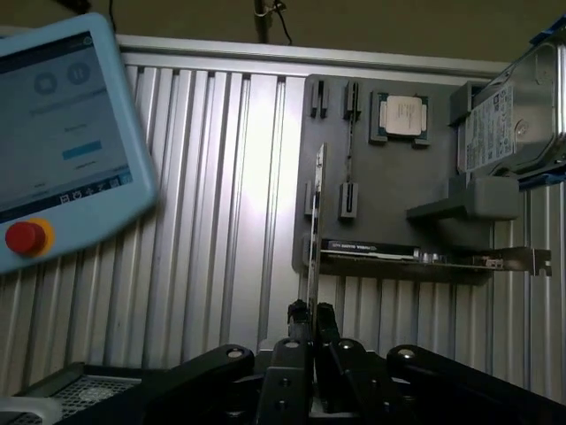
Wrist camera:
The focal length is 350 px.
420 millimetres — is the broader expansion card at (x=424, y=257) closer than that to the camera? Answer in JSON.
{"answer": true}
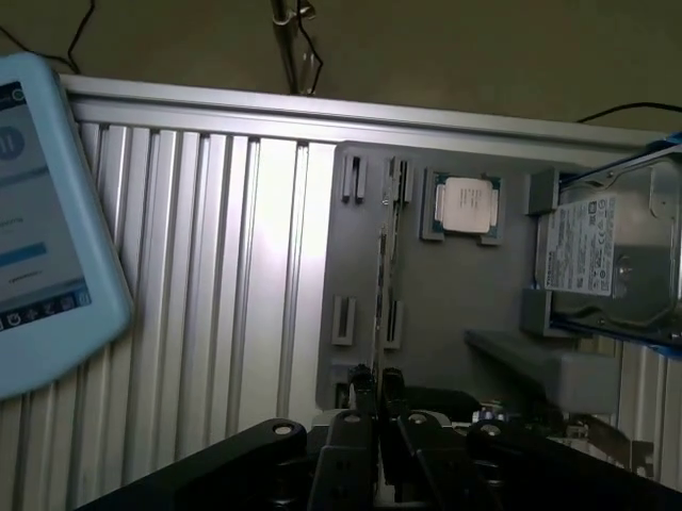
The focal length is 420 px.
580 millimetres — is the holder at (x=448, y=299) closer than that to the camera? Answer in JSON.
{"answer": true}
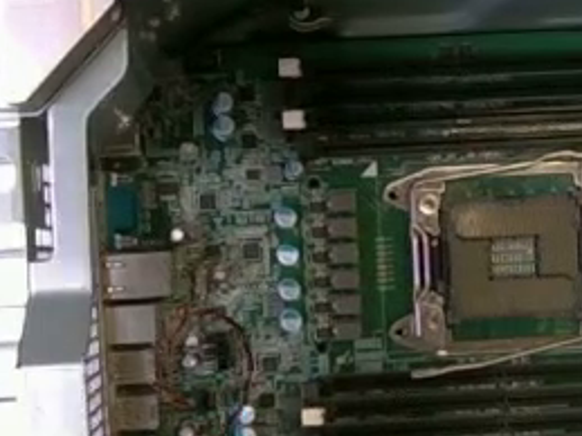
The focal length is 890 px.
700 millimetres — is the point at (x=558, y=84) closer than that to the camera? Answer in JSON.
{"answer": true}
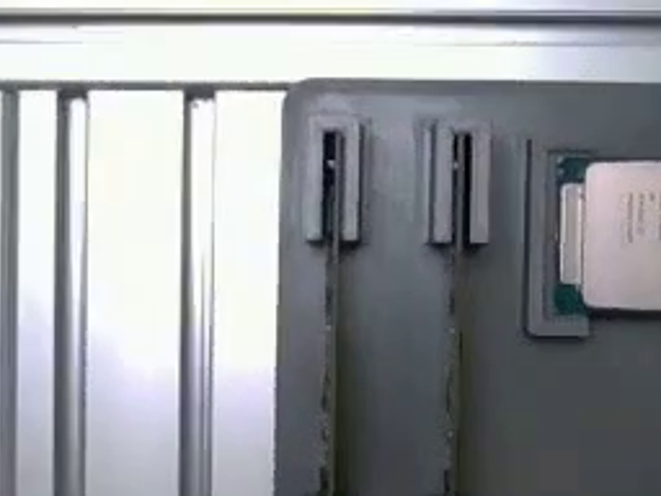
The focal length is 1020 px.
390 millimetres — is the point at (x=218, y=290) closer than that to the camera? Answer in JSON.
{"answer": true}
